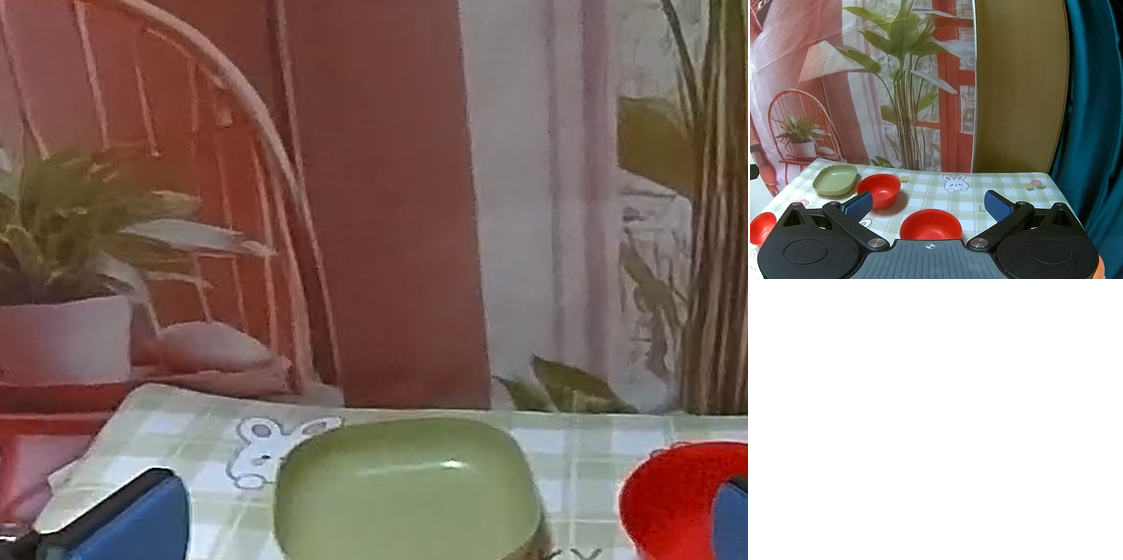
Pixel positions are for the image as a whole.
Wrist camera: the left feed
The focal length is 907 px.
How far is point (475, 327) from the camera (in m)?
0.600
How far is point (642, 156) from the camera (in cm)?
52.4
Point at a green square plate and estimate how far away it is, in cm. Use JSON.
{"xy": [410, 522], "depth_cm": 47.2}
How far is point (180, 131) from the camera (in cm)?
53.2
